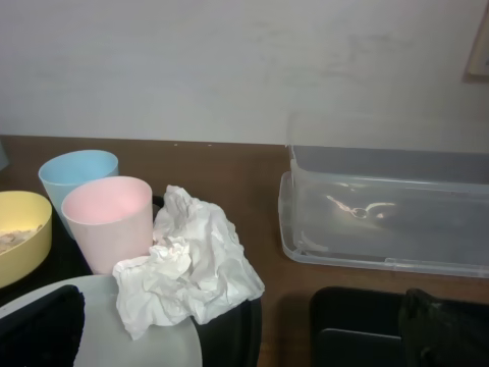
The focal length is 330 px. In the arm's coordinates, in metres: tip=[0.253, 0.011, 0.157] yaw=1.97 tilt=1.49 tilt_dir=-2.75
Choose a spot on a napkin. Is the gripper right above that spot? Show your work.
Napkin: pixel (187, 270)
Where the gripper would land: below the picture
Gap right in the picture ≈ -0.042 m
Gap up in the picture ≈ 0.142 m
Picture right, in the arm's axes = (cos(yaw), sin(yaw)) = (cos(1.97), sin(1.97)) = (-0.389, 0.921)
Picture up, in the arm's axes = (-sin(yaw), cos(yaw)) = (-0.921, -0.389)
Move = gap right × picture right + gap up × picture up = -0.042 × (-0.389, 0.921) + 0.142 × (-0.921, -0.389) = (-0.114, -0.094) m
Target = tip + move = (0.253, 0.011) + (-0.114, -0.094) = (0.139, -0.083) m
Length of the move = √((-0.114)² + (-0.094)²) = 0.148 m
Lined up (within 0.02 m)? 0.148 ≥ 0.02, so no
